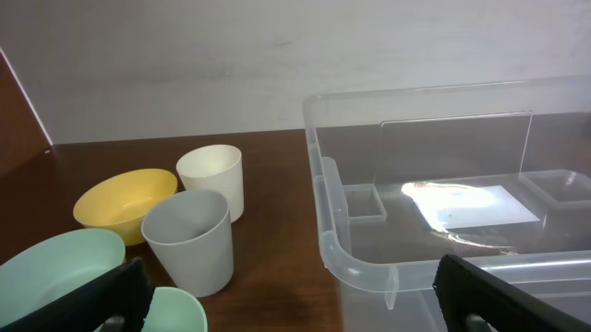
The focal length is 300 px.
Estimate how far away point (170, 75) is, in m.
0.587
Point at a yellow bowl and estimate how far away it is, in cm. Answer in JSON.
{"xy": [112, 207], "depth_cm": 39.7}
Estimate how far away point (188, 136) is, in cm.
65.0
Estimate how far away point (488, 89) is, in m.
0.358
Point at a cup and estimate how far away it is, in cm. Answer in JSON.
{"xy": [210, 166], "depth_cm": 37.8}
